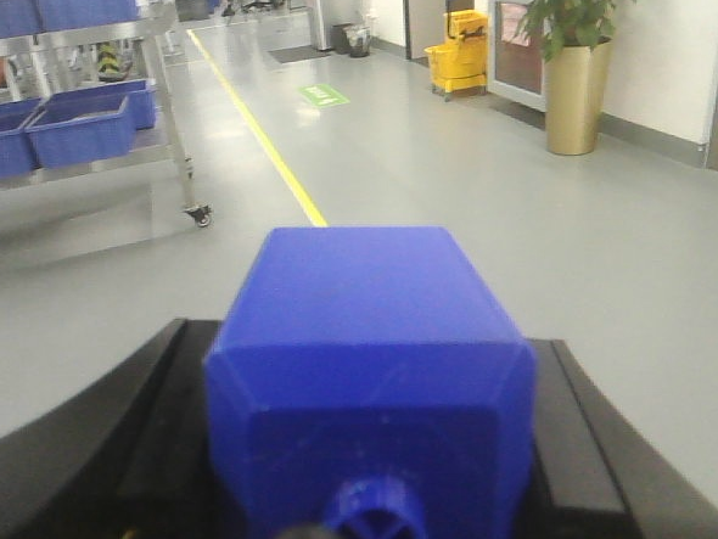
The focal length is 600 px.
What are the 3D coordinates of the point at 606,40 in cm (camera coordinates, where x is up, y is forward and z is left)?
(100.0, 260.9, -108.0)

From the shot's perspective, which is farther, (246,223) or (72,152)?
(246,223)

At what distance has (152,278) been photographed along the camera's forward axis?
7.271ft

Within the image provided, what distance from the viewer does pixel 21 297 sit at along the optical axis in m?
2.187

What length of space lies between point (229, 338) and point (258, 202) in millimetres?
2694

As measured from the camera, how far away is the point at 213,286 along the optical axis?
2123mm

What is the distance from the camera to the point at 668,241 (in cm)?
209.4

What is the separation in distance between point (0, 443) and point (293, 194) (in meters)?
2.723

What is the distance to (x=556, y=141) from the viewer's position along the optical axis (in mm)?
2818

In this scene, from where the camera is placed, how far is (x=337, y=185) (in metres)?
2.799

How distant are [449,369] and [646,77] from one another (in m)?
3.015

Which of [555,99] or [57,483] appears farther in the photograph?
[555,99]

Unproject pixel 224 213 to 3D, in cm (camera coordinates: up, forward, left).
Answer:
(24.9, 266.1, 59.8)

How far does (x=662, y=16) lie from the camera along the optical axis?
2.495 m

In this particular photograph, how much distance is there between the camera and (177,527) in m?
0.078

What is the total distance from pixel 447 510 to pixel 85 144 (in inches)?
96.60

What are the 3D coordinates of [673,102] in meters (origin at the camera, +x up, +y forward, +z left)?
(0.718, 2.582, -1.350)

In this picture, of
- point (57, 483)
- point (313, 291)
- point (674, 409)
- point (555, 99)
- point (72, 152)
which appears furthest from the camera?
point (555, 99)

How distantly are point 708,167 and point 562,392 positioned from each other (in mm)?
2894

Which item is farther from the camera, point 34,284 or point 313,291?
point 34,284

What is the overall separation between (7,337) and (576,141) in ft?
7.928

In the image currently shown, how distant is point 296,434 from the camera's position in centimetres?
7.3

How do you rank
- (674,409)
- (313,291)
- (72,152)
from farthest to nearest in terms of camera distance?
(72,152) → (674,409) → (313,291)
